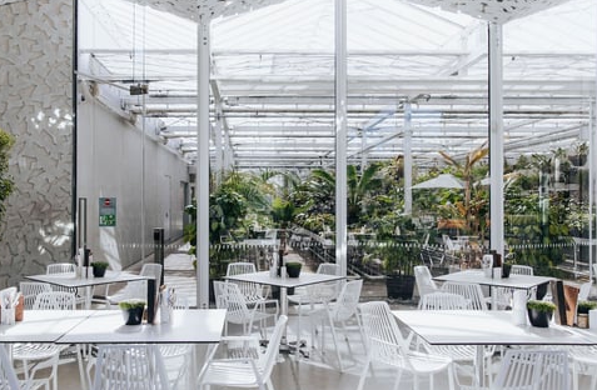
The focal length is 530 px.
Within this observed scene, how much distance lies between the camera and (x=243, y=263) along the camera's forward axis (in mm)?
6804

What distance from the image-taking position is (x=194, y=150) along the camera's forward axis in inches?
275

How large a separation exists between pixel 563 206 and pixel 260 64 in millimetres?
4514

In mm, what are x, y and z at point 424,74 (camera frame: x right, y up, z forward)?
(1695, 1633, 7349)

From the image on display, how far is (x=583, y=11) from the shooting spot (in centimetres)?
758

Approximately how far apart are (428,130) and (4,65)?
19.3 feet

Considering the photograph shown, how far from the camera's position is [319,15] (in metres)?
7.26

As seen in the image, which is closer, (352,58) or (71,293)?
(71,293)

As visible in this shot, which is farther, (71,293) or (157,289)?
(71,293)

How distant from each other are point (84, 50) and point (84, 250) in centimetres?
321

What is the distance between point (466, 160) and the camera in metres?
7.32

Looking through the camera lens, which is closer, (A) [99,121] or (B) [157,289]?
(B) [157,289]

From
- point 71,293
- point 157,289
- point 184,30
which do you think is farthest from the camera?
point 184,30

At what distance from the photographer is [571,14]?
24.8ft

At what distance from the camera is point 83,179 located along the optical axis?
741 centimetres

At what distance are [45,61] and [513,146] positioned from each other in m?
6.52

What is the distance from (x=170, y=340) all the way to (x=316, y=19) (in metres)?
5.37

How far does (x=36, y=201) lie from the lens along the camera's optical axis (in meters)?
7.18

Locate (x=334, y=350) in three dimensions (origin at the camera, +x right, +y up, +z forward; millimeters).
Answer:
(384, -1683, 5823)

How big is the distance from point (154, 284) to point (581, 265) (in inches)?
244

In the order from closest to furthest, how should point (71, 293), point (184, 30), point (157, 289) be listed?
point (157, 289), point (71, 293), point (184, 30)

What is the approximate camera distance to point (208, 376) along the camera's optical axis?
3.36m

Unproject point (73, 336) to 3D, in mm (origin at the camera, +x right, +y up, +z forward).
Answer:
(-1387, -875, 3186)
